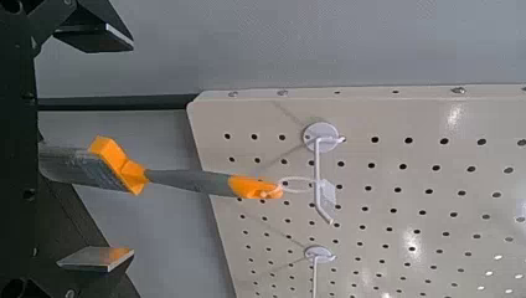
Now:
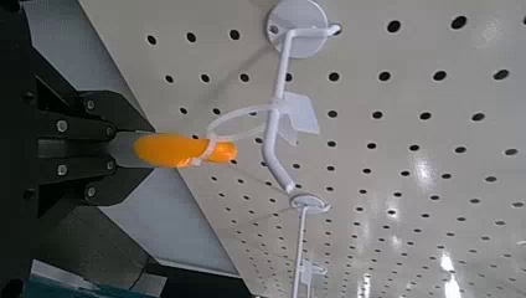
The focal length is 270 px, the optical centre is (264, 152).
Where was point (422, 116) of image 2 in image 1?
[395, 189]
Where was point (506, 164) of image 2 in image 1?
[453, 223]
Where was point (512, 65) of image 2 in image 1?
[440, 163]
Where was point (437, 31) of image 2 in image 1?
[398, 144]
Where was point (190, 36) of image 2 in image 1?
[253, 136]
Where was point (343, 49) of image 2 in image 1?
[346, 149]
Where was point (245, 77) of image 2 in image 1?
[284, 161]
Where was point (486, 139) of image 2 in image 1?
[437, 206]
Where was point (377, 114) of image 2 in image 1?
[368, 188]
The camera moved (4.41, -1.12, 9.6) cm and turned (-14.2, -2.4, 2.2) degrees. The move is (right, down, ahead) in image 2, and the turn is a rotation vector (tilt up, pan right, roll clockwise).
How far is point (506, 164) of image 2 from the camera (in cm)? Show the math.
Same point in image 1: (453, 223)
Lens distortion: small
With the camera's turn undone = (453, 223) rotated by (14.2, 2.4, -2.2) degrees = (466, 148)
Parallax in x = 466 − 506 = -40 px
Pixels from centre = 466 − 264 = 202 px
Depth = (focal length × move right − pixels from centre × move ahead) / parallax = (270 × 4.41 − 202 × 9.6) / (-40) = (1190.7 − 1939.2) / (-40) = -748.5 / (-40) = 18.7 cm
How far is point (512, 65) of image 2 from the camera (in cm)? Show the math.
Same point in image 1: (440, 163)
Lens distortion: small
With the camera's turn undone = (440, 163) rotated by (14.2, 2.4, -2.2) degrees = (460, 87)
Parallax in x = 460 − 512 = -52 px
Pixels from centre = 460 − 264 = 196 px
Depth = (focal length × move right − pixels from centre × move ahead) / parallax = (270 × 4.41 − 196 × 9.6) / (-52) = (1190.7 − 1881.6) / (-52) = -690.9 / (-52) = 13.3 cm
